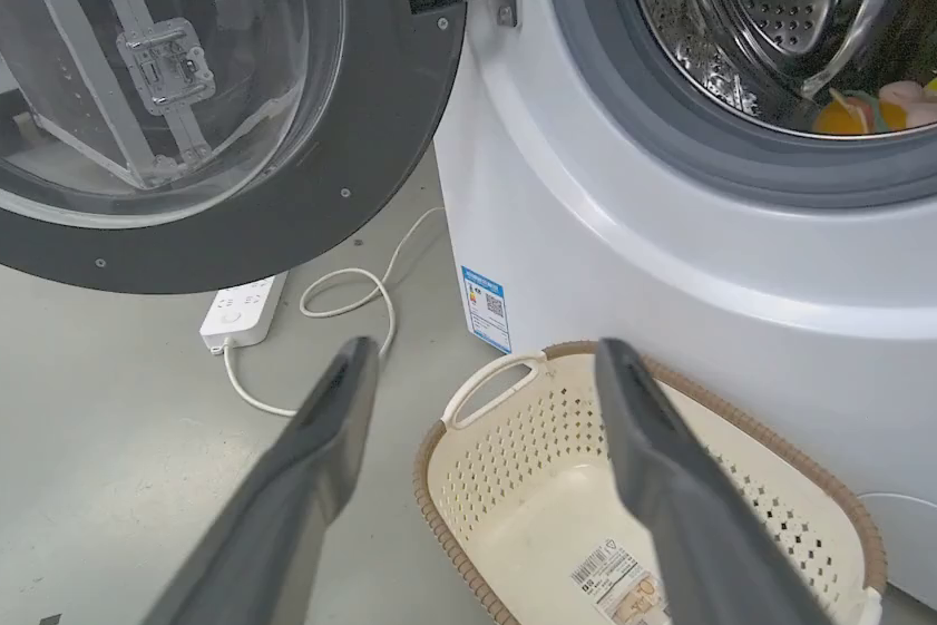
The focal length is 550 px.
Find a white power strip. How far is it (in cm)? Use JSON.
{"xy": [243, 306], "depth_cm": 85.1}
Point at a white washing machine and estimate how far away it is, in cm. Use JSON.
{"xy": [134, 100], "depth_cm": 32.3}
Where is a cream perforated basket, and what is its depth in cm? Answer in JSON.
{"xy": [515, 490], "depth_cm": 55.4}
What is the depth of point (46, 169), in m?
0.341
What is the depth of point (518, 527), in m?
0.537
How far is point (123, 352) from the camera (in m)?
0.844
